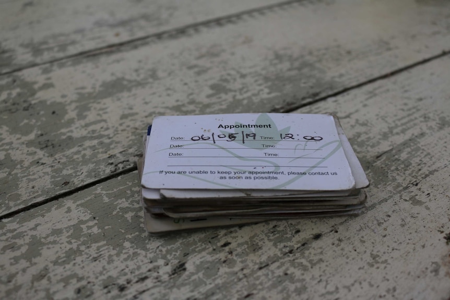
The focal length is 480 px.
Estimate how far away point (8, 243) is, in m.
0.198
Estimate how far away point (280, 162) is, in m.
0.202
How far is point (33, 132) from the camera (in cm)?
25.0
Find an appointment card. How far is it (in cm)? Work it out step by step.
Position in the image: (246, 153)
Endpoints: (146, 151), (345, 154)
Span in the image = sqrt((345 - 146)^2 + (154 - 151)^2) = 199 px
Real span: about 8.5 cm
Depth = focal length * real span / span in the image = 480 * 8.5 / 199 = 20.5 cm
